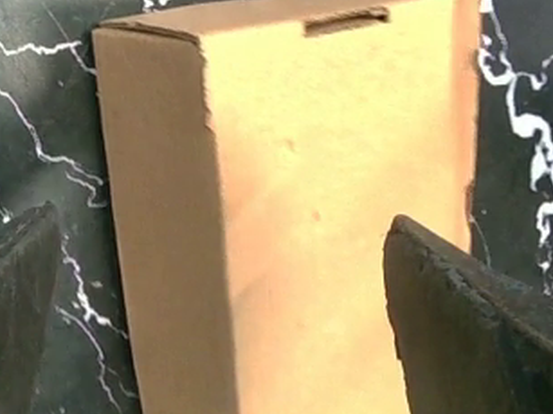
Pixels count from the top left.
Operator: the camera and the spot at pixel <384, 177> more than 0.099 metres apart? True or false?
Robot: True.
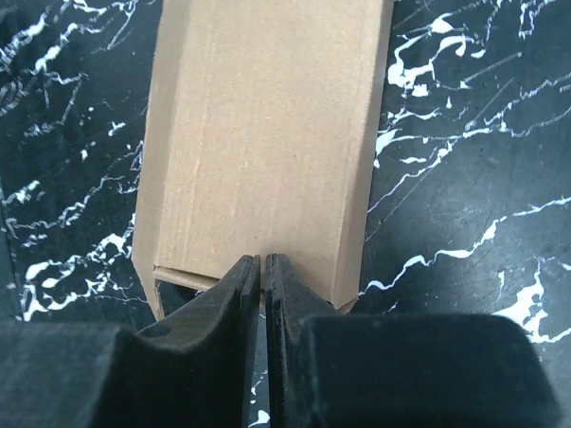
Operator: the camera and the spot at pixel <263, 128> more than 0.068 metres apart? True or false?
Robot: True.
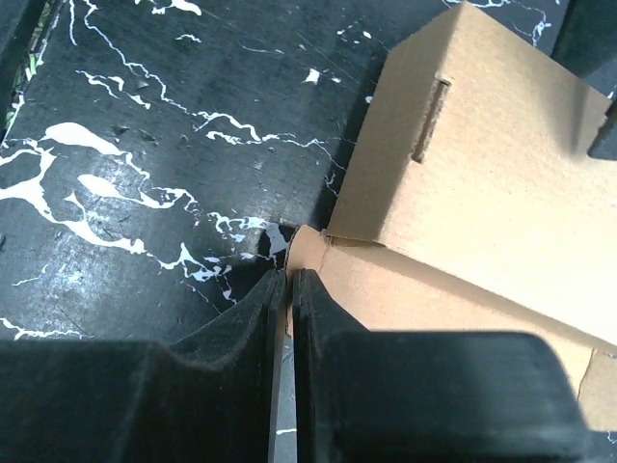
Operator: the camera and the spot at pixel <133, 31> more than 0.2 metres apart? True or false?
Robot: False.
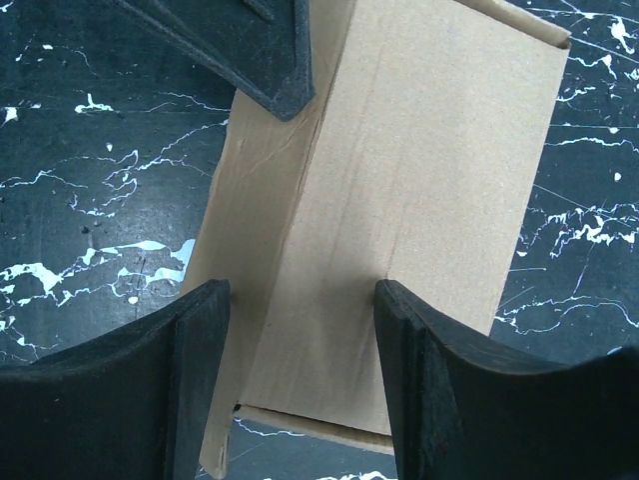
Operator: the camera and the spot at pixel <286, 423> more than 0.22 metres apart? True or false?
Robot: False.
